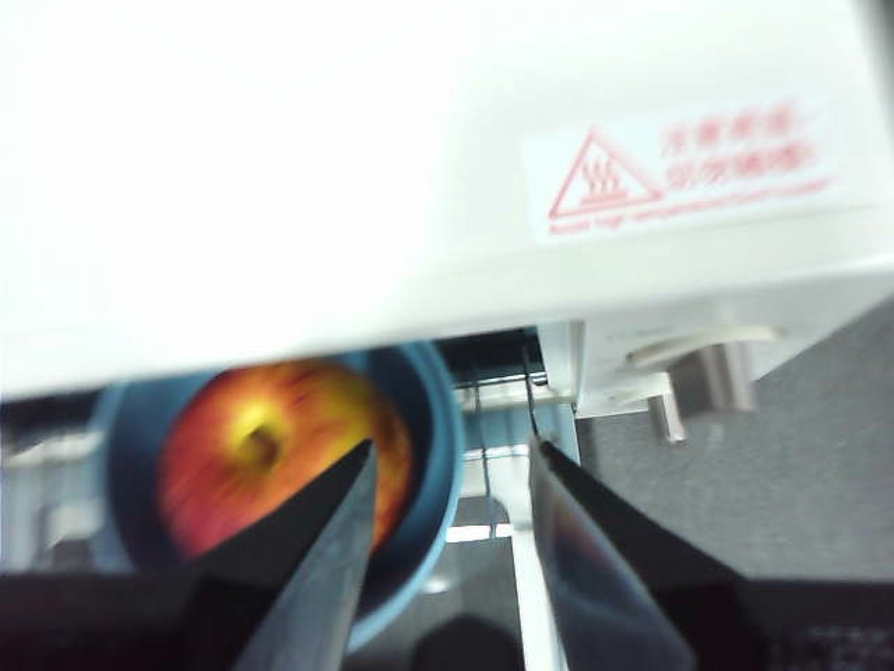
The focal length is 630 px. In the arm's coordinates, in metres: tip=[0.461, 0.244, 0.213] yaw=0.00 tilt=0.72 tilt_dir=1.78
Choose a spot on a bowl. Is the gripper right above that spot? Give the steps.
Bowl: pixel (435, 435)
Where the gripper would land: (515, 504)
Gap right in the image ≈ -0.020 m
Gap up in the image ≈ 0.016 m
Image right, in the arm's axes = (cos(yaw), sin(yaw)) = (cos(0.00), sin(0.00)) = (1.000, 0.000)
Image up, in the arm's axes = (-sin(yaw), cos(yaw)) = (0.000, 1.000)
Move = gap right × image right + gap up × image up = -0.020 × (1.000, 0.000) + 0.016 × (0.000, 1.000) = (-0.020, 0.016) m
New position = tip + move = (0.461, 0.244) + (-0.020, 0.016) = (0.441, 0.260) m
Length of the move = √((-0.020)² + 0.016²) = 0.026 m
Lined up (within 0.02 m)? 0.026 ≥ 0.02, so no
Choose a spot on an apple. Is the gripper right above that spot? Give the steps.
Apple: pixel (267, 448)
Where the gripper would land: (515, 504)
Gap right in the image ≈ -0.064 m
Gap up in the image ≈ 0.009 m
Image right, in the arm's axes = (cos(yaw), sin(yaw)) = (cos(0.00), sin(0.00)) = (1.000, 0.000)
Image up, in the arm's axes = (-sin(yaw), cos(yaw)) = (0.000, 1.000)
Move = gap right × image right + gap up × image up = -0.064 × (1.000, 0.000) + 0.009 × (0.000, 1.000) = (-0.064, 0.009) m
New position = tip + move = (0.461, 0.244) + (-0.064, 0.009) = (0.397, 0.253) m
Length of the move = √((-0.064)² + 0.009²) = 0.065 m
Lined up (within 0.02 m)? 0.065 ≥ 0.02, so no
